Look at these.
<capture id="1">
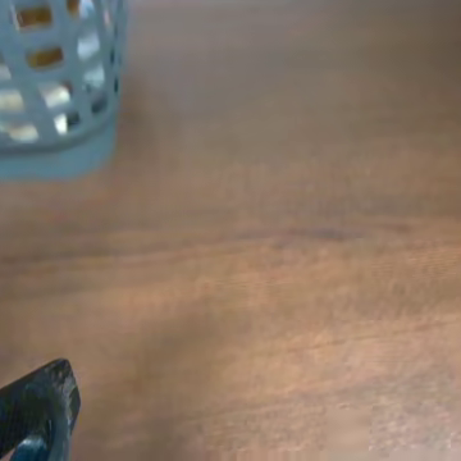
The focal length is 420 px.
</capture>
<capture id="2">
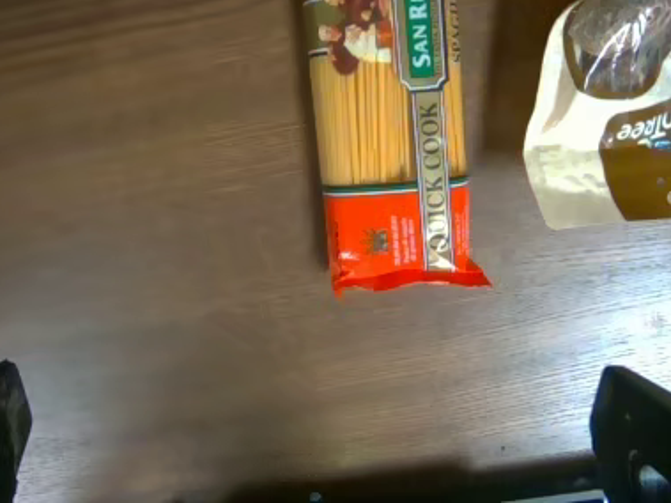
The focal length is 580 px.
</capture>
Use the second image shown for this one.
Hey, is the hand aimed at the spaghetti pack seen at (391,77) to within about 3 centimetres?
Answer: No.
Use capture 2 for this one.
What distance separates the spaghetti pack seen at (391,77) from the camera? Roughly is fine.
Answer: ~30 centimetres.
